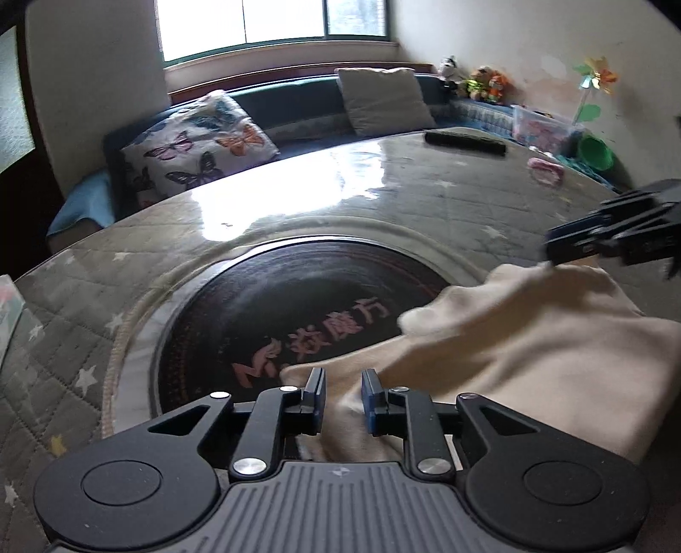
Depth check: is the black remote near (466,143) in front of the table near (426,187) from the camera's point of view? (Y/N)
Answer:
N
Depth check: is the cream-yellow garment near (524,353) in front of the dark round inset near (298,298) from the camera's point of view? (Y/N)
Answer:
Y
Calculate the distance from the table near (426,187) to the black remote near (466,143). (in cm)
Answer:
24.2 cm
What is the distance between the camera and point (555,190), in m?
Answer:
0.381 m
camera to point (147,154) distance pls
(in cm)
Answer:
108.8 cm
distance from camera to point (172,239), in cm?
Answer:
31.4 cm
